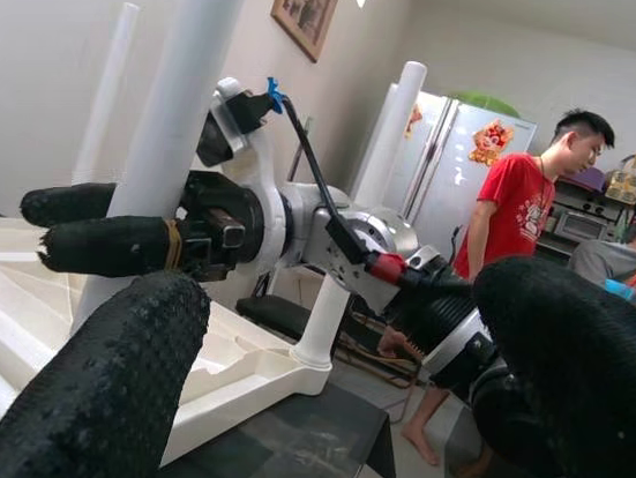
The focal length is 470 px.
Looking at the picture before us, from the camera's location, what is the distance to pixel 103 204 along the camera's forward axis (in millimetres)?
259

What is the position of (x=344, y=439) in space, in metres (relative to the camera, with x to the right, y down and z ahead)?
(0.029, 0.220, 0.514)

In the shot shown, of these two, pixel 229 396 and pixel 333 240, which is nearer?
pixel 333 240

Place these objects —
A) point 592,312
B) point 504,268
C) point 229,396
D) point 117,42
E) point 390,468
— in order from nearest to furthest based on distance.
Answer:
1. point 592,312
2. point 504,268
3. point 229,396
4. point 390,468
5. point 117,42

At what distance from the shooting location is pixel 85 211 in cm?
25.5

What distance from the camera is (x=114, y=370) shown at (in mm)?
65

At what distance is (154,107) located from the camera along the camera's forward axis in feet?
0.779

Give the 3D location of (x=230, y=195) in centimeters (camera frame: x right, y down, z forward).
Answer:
(-5.1, -2.5, 27.2)

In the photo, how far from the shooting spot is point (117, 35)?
768 millimetres

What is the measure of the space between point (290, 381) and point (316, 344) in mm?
58

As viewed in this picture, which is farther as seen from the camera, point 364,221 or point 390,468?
point 390,468

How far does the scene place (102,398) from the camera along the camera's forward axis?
0.202ft

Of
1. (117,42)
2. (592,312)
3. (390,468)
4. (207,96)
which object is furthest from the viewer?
(117,42)

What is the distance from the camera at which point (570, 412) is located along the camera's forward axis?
7.1 centimetres

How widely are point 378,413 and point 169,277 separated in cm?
57.4

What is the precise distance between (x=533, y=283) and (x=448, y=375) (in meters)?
0.232

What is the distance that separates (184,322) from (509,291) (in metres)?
0.063

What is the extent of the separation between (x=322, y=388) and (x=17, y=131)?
714 millimetres

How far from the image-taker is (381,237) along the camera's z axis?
33.0cm

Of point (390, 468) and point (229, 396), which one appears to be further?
point (390, 468)

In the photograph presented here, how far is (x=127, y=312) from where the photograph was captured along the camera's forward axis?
0.251 ft

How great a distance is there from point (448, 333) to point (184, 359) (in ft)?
0.809

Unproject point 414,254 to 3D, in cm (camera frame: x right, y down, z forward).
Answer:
(6.9, 1.1, 33.4)
